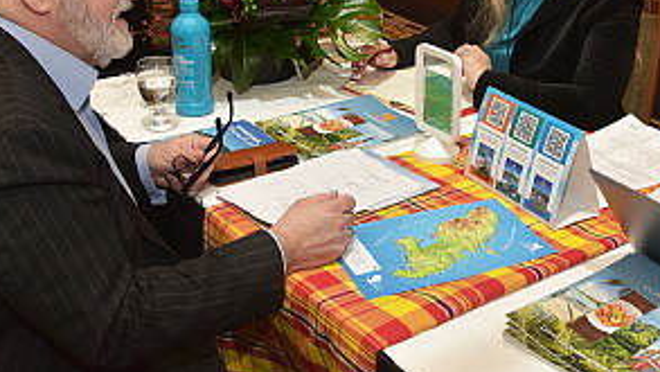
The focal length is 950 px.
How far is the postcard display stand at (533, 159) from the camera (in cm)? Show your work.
Edge pixels: (469, 142), (601, 205)
Real size ≈ 26.2 cm
Size in the image = √((601 - 469)² + (205 - 142)²) = 146 px
Depth = focal length · real size / size in the image = 950 · 26.2 / 146 = 170.5 cm
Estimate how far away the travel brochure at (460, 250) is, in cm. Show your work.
Edge pixels: (341, 266), (529, 227)
Real size ≈ 31.8 cm
Size in the image = √((529 - 341)² + (266 - 227)²) = 192 px
Depth = focal length · real size / size in the image = 950 · 31.8 / 192 = 157.3 cm
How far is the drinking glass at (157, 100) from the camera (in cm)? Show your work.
Edge pixels: (153, 56), (160, 134)
Real size ≈ 17.3 cm
Size in the image = √((160 - 153)² + (134 - 56)²) = 78 px
Depth = focal length · real size / size in the image = 950 · 17.3 / 78 = 210.7 cm
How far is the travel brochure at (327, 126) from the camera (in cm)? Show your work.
Edge pixels: (256, 124), (418, 133)
Real size ≈ 35.0 cm
Size in the image = √((418 - 256)² + (133 - 124)²) = 162 px
Depth = focal length · real size / size in the image = 950 · 35.0 / 162 = 205.2 cm
